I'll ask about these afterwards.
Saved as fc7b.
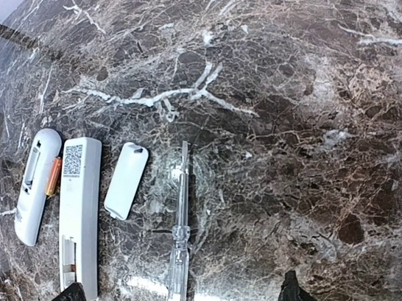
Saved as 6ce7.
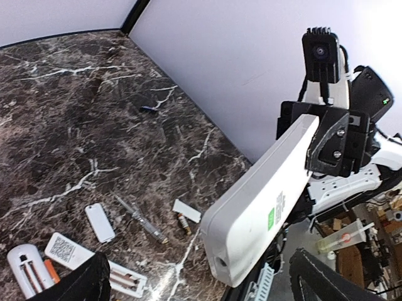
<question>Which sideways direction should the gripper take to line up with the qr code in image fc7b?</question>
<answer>left</answer>
